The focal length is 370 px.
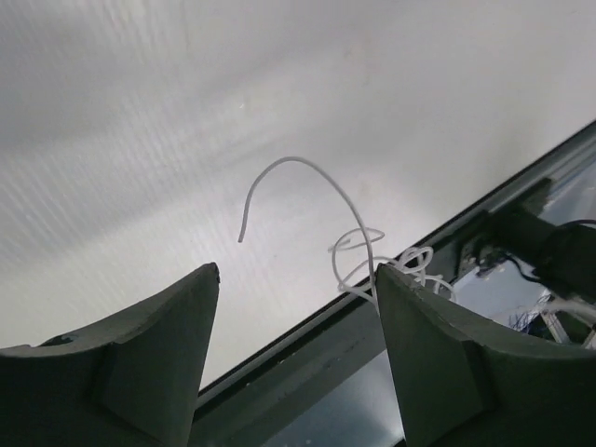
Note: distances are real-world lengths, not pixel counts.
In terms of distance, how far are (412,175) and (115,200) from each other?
25.4cm

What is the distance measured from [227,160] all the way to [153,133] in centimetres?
4.8

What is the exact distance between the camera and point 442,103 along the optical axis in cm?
31.6

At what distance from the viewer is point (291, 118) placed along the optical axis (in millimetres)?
237

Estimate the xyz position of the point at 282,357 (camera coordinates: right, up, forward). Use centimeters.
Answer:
(-1.9, -13.1, 37.5)

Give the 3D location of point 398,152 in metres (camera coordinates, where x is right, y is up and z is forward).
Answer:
(0.084, 0.066, 0.314)

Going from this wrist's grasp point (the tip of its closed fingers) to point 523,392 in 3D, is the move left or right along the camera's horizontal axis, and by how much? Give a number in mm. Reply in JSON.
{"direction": "right", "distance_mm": 34}

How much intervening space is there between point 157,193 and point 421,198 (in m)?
0.263

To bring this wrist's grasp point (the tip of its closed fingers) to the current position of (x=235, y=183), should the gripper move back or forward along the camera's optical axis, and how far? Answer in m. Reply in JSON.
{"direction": "forward", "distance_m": 0.088}

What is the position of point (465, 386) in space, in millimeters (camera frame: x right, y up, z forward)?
(32, -30, 70)

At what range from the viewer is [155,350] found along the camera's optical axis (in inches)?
3.41

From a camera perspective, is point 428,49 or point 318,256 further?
point 318,256

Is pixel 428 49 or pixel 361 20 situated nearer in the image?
pixel 361 20

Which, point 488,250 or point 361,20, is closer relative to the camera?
point 361,20

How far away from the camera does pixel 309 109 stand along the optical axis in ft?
0.792

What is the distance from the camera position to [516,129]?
0.413 m

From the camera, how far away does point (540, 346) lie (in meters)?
0.066

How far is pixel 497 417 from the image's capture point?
0.061 metres

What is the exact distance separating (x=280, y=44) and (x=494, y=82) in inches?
9.47

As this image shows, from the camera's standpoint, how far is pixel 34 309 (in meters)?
0.203

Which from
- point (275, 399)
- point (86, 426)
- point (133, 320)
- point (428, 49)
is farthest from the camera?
point (275, 399)

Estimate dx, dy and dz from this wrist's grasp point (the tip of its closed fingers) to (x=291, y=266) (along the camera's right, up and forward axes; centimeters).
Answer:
(-0.7, -1.5, 16.2)

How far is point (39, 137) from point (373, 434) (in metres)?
0.728

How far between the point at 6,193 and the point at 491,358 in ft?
0.670

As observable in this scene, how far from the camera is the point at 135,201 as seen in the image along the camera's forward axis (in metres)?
0.206

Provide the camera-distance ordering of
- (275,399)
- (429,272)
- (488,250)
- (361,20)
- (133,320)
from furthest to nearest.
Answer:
(488,250), (429,272), (275,399), (361,20), (133,320)

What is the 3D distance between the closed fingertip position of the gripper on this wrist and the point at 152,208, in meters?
0.111
